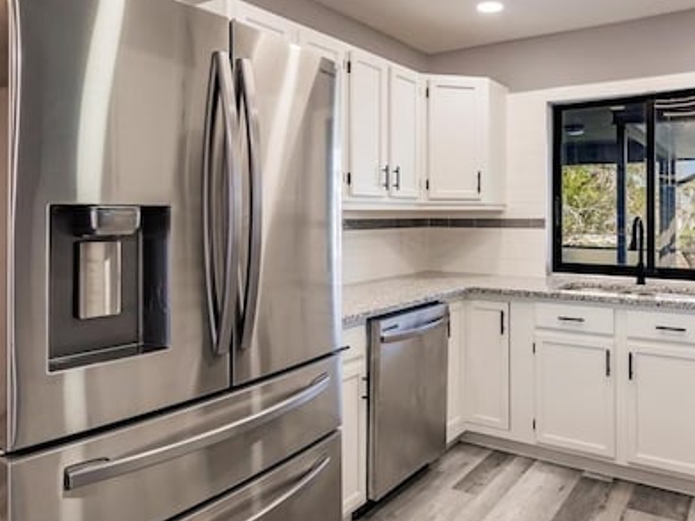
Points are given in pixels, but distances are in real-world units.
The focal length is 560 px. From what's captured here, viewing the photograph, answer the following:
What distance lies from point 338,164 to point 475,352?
1828 millimetres

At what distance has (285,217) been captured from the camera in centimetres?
165

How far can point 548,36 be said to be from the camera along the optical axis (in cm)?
357

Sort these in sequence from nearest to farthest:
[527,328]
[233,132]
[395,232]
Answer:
[233,132] → [527,328] → [395,232]

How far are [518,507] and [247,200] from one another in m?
2.00

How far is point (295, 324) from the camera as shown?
1.70 m

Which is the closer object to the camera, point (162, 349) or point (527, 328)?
point (162, 349)

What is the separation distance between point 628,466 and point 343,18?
9.83 ft

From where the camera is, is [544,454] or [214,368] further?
[544,454]

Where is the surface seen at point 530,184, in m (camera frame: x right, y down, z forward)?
(1.23, -0.51, 3.63)

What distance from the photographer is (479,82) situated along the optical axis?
136 inches

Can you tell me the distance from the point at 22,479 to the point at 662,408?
2.62 metres

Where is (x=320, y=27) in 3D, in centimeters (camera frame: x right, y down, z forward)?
(-15, -136, 326)

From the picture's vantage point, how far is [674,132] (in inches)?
124

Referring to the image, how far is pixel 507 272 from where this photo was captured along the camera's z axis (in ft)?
12.4

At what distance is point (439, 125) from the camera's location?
3.45 meters

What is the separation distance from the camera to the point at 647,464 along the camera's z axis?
8.87 ft

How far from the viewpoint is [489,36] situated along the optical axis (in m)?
3.69

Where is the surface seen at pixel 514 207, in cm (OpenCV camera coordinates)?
(114, -36, 371)

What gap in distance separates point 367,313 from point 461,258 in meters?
1.66

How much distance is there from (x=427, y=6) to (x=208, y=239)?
7.86ft

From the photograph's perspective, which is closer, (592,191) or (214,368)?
(214,368)

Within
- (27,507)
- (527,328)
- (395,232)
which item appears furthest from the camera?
(395,232)
